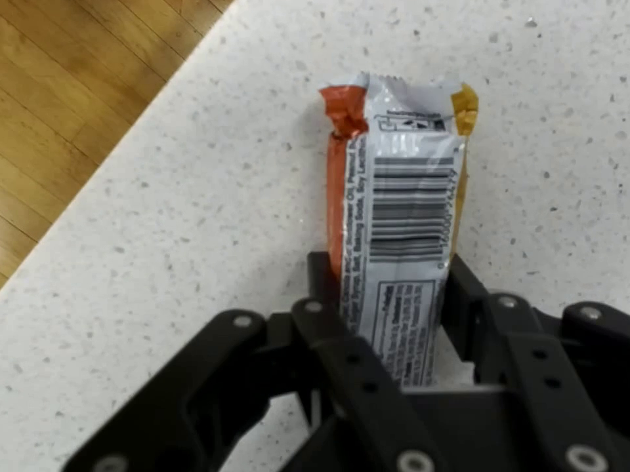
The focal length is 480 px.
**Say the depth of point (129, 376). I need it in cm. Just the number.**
18.9

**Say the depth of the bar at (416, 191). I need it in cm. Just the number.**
13.8

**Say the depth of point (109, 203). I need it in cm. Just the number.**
16.6

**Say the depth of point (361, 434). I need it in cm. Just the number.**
7.6

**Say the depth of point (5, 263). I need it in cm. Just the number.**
105.5

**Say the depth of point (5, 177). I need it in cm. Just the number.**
99.2

